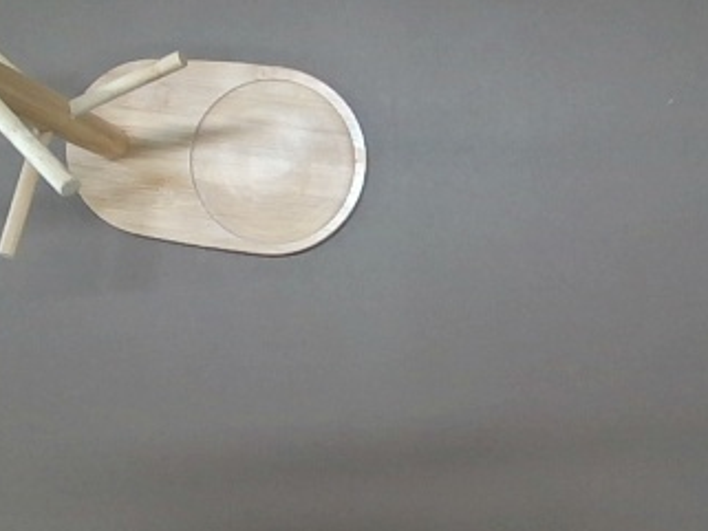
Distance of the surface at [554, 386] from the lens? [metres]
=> That's 0.632 m.
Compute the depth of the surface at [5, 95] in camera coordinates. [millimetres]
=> The depth is 432 mm.
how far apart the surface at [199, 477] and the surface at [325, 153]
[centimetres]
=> Roughly 25.9 cm.
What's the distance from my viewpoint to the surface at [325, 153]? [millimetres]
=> Roughly 627 mm from the viewpoint.
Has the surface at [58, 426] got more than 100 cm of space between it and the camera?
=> No
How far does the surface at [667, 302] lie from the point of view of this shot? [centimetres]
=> About 63.0 cm from the camera.
